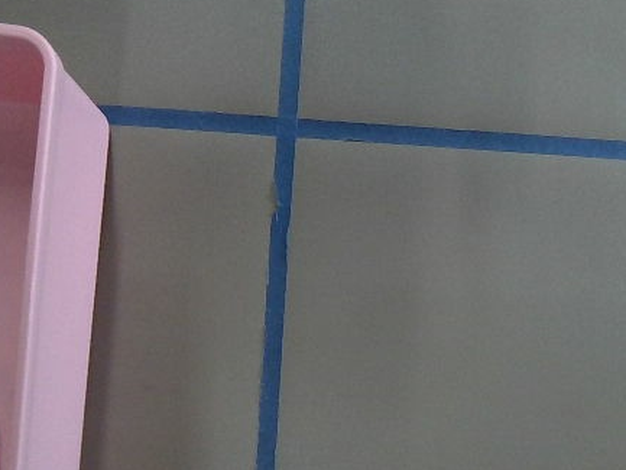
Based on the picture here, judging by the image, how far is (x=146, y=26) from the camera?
35.6 centimetres

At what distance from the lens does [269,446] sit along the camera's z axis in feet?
1.164

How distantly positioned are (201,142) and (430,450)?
8.05 inches

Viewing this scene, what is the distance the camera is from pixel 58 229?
275mm

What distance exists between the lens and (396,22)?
0.359 m

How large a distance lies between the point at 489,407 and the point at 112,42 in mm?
278

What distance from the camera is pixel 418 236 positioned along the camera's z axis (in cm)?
35.7

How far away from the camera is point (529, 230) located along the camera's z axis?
358 mm

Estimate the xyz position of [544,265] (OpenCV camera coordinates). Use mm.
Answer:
(126, 17, 358)

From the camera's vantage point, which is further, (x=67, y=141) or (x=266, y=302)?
(x=266, y=302)

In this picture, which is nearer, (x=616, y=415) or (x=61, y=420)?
(x=61, y=420)

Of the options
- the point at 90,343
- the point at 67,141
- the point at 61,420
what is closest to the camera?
the point at 67,141

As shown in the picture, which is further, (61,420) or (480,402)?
(480,402)

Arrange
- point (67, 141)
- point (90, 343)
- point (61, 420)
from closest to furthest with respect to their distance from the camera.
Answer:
point (67, 141), point (61, 420), point (90, 343)

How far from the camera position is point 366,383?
35.6 cm

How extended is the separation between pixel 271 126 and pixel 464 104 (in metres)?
0.105

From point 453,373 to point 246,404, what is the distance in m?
0.112

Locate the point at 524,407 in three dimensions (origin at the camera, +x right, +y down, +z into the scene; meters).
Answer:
(0.115, 0.094, 0.356)

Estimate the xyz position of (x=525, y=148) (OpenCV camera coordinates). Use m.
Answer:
(0.116, -0.047, 0.358)

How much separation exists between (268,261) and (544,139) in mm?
164

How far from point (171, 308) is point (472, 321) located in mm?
160

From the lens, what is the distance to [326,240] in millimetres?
357

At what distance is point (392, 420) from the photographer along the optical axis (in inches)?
14.00
